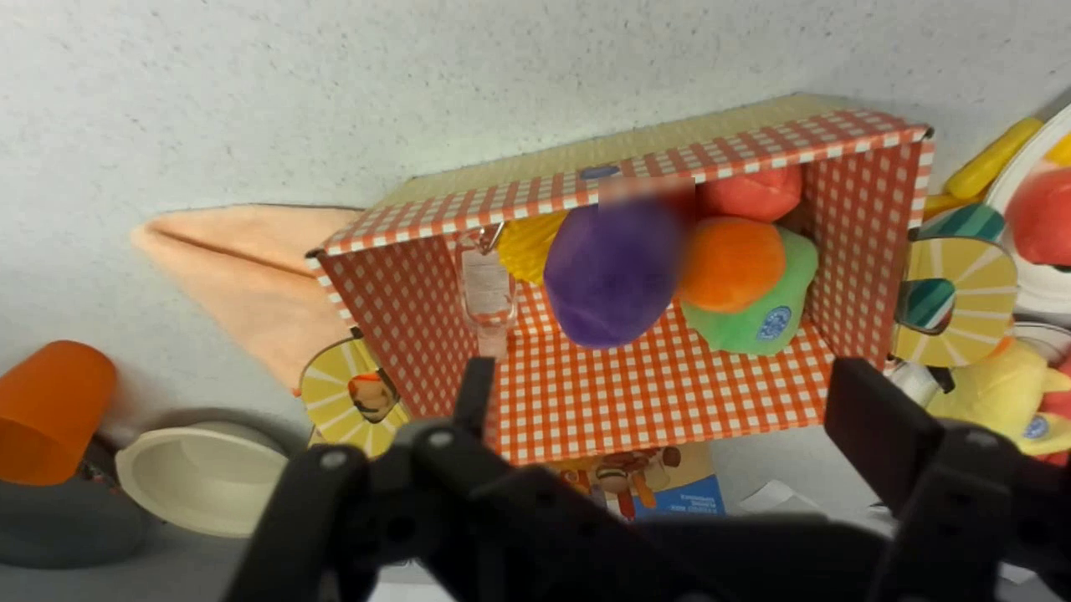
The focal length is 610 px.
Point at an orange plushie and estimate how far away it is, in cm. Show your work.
Position in the image: (734, 257)
Edge pixels: (685, 257), (782, 275)
Size in pixels = sqrt((782 - 685)^2 + (275 - 257)^2) = 99 px
Actual size ≈ 4.8 cm
Distance from the camera = focal length * actual size / size in pixels = 610 * 4.8 / 99 = 29.6 cm
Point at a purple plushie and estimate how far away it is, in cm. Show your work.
Position in the image: (612, 272)
Edge pixels: (544, 273), (678, 273)
Size in pixels = 678 - 544 = 134 px
Actual size ≈ 6.3 cm
Distance from the camera = focal length * actual size / size in pixels = 610 * 6.3 / 134 = 28.7 cm
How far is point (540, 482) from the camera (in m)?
0.096
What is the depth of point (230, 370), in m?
0.478
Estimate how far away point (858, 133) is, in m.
0.244
